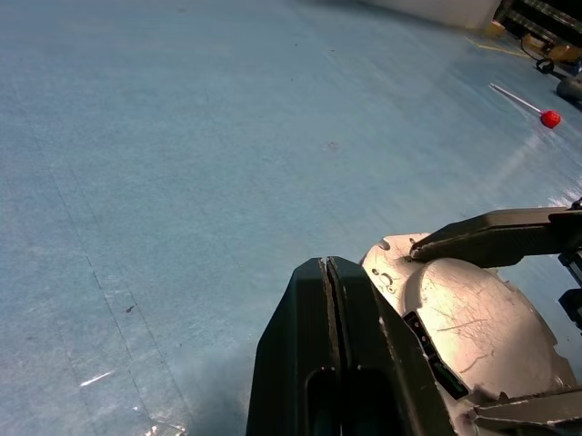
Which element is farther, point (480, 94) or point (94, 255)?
point (480, 94)

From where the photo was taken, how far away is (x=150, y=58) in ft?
0.809

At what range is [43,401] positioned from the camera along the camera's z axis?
0.342ft

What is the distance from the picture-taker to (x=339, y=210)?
211 millimetres

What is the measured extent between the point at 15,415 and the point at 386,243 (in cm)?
13.6

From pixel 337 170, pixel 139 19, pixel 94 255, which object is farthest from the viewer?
pixel 139 19

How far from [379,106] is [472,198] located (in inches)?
4.73

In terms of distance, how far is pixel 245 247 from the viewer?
0.168 meters

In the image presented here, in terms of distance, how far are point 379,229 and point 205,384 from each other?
132 millimetres

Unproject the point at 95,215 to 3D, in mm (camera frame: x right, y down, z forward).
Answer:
(-83, -3, 151)

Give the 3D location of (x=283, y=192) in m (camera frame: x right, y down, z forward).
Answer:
(-0.005, -0.017, 0.204)

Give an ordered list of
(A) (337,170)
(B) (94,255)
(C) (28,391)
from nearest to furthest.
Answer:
(C) (28,391), (B) (94,255), (A) (337,170)

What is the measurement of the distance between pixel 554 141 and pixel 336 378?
1.814 feet

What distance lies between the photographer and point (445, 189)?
0.901 ft

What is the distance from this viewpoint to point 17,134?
16.4 cm

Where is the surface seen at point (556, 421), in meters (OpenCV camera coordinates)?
(0.070, 0.053, 0.094)

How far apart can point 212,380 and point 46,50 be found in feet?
0.715

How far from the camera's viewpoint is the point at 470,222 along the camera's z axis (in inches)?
5.60

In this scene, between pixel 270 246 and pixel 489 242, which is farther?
pixel 270 246

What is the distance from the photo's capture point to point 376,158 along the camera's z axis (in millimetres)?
268

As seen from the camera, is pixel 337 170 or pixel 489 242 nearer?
pixel 489 242

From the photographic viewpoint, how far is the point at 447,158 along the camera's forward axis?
12.38 inches

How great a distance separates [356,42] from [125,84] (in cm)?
31.5
